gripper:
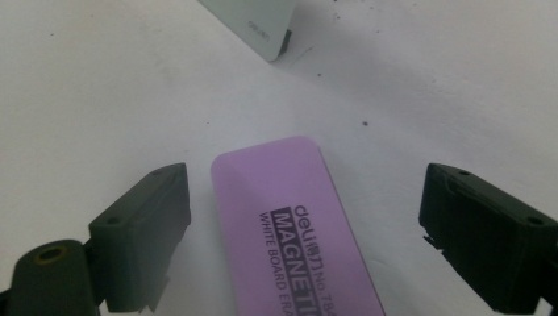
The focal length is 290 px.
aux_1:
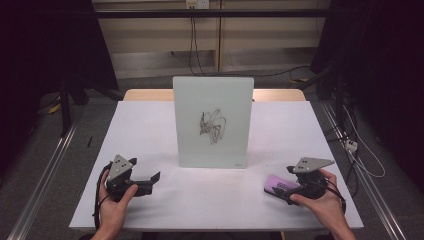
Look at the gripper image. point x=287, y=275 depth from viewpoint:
106 mm
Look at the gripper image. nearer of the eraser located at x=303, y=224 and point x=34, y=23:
the eraser located at x=303, y=224
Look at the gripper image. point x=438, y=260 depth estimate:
138 mm
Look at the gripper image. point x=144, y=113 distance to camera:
175 mm
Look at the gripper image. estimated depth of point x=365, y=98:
185 mm
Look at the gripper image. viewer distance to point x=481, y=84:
193 mm
